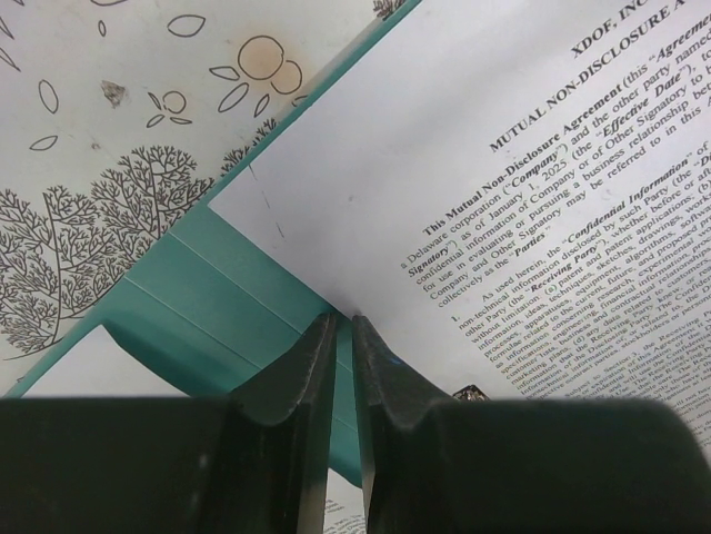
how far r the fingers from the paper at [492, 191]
About 64 mm.
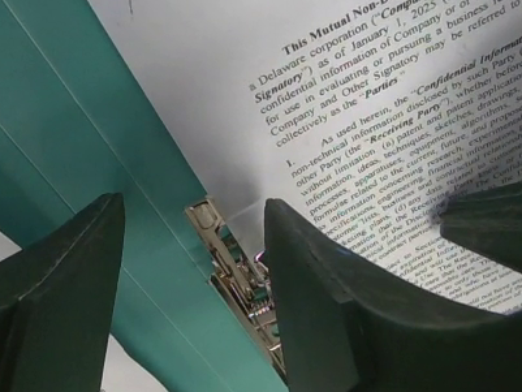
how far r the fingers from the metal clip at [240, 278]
About 39 mm.
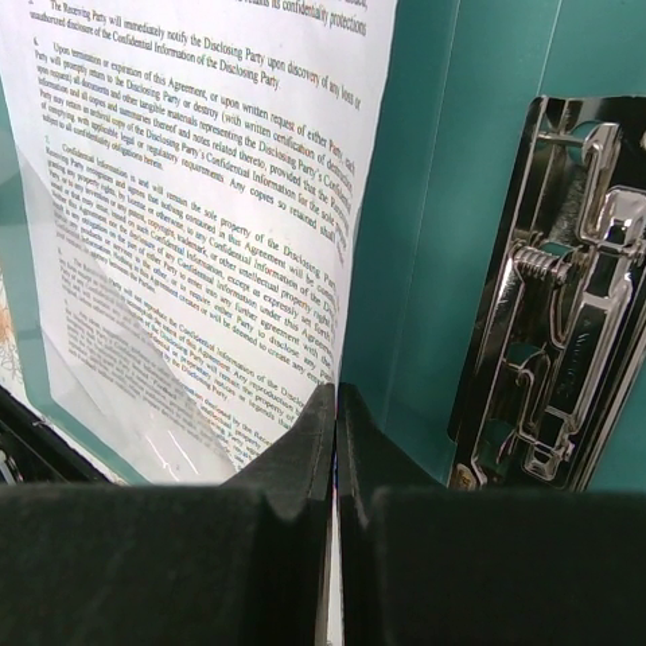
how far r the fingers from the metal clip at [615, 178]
About 87 mm.
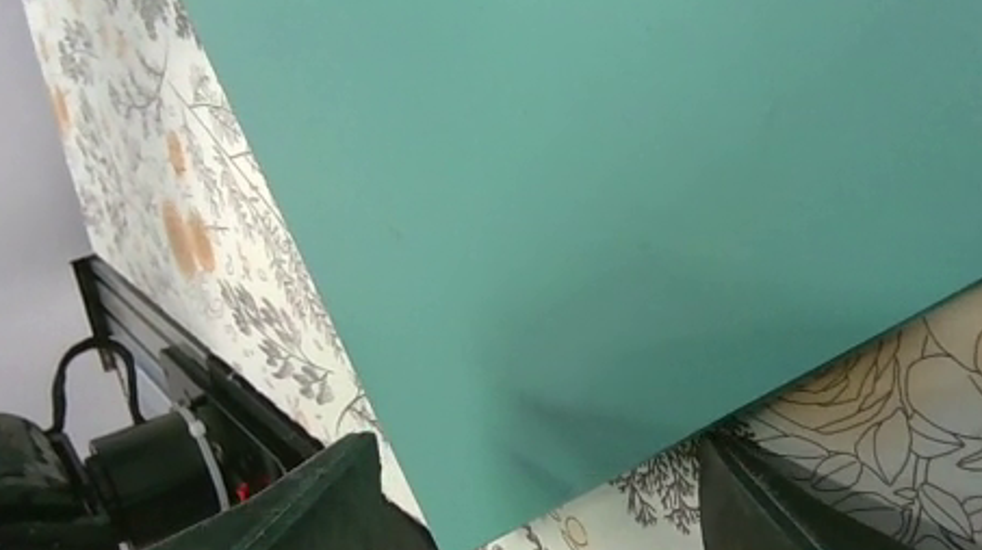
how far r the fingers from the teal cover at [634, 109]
About 60 mm.
